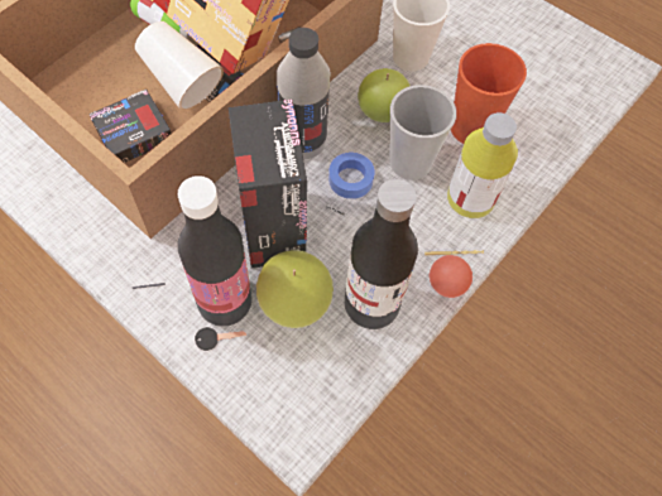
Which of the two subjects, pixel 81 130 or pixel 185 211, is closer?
pixel 185 211

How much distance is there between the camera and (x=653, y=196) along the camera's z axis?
170.6cm

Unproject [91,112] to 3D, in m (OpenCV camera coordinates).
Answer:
(-0.288, -0.163, 0.843)

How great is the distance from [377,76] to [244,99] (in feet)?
0.562

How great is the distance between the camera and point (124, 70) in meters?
0.904

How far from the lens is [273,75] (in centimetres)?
78.2

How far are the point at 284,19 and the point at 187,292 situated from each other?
406 mm

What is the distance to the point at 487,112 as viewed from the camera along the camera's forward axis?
2.629 feet

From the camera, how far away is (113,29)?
0.933 meters

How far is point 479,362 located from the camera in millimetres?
1517

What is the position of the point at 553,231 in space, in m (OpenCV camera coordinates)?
(0.499, -0.038, 1.656)

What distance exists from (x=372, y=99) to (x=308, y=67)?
5.29 inches

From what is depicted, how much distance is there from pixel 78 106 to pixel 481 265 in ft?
1.720

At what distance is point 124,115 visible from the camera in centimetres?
84.3

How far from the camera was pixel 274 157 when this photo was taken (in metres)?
0.652

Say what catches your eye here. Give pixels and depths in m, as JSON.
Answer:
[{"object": "bottle", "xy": [306, 88], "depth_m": 0.741}, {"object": "cup", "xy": [178, 64], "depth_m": 0.780}, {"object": "box", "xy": [270, 178], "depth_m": 0.642}]
